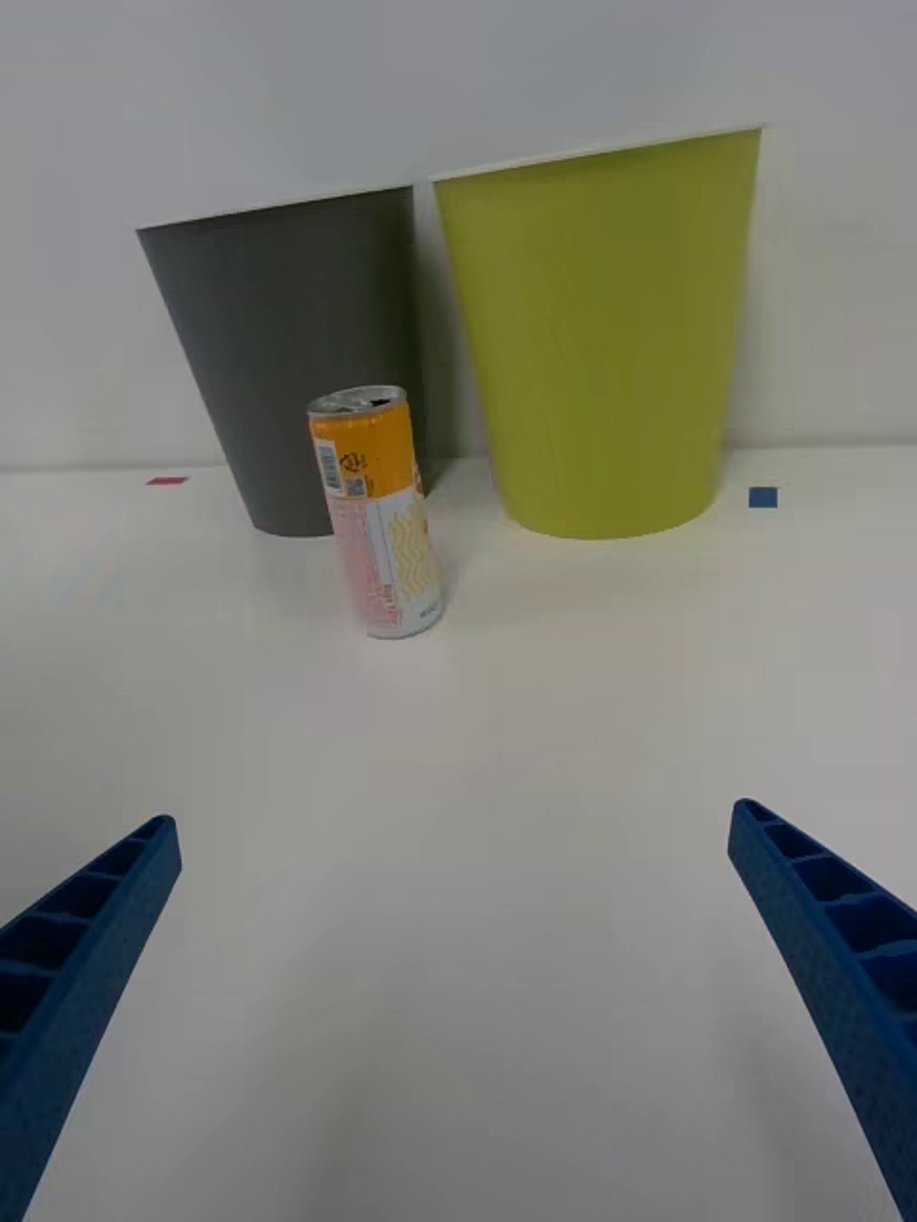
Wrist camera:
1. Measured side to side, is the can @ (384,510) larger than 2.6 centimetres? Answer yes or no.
yes
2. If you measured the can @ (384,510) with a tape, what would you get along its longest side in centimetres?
14.3
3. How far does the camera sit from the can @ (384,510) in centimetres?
39.2
